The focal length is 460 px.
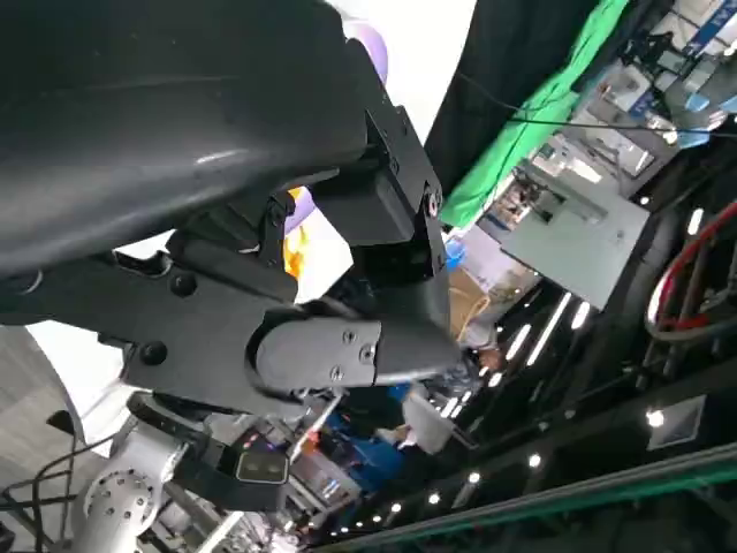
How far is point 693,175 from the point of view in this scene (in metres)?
4.675

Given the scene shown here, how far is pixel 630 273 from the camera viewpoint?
457.7 cm

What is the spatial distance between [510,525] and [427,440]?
2.308m

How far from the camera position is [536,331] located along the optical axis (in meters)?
5.738

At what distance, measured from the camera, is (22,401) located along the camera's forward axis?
4.777ft

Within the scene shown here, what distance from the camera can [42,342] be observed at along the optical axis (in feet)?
0.861

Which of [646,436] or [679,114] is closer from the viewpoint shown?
[679,114]

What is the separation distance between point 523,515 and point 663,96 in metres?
3.068

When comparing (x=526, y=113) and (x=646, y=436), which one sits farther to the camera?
(x=646, y=436)

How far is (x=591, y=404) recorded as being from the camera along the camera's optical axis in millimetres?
3774

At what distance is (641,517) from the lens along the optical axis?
2597 millimetres

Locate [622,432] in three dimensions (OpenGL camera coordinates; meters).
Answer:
(1.694, -1.060, -3.074)

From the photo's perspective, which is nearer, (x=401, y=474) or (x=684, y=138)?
(x=684, y=138)

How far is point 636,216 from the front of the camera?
4.821 feet

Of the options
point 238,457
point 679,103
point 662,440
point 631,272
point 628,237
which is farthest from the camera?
point 631,272

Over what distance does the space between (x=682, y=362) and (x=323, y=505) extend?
4.492m

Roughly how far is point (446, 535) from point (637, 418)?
6.868 ft

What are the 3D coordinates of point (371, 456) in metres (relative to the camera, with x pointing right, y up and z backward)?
(-0.041, -2.261, -5.715)

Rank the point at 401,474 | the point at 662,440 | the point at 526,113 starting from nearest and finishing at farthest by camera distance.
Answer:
the point at 526,113 < the point at 662,440 < the point at 401,474

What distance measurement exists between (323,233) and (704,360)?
11.265 ft

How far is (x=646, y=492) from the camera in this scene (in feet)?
8.282

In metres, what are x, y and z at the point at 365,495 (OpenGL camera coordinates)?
(-0.115, -2.791, -5.770)

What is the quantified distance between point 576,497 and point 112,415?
124.69 inches
